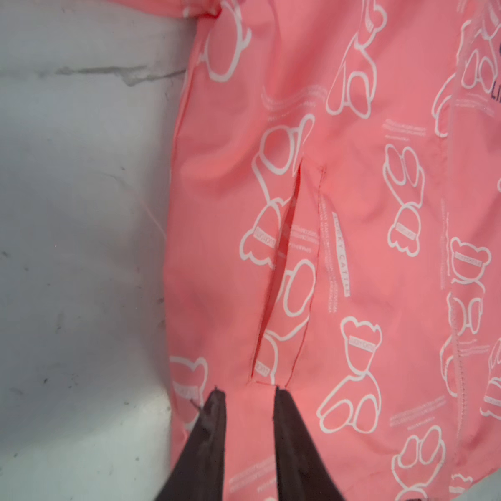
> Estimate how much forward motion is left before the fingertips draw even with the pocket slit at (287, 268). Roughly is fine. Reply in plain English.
Estimated 2 in.
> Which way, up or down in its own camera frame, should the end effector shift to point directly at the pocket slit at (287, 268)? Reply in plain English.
Shift up.
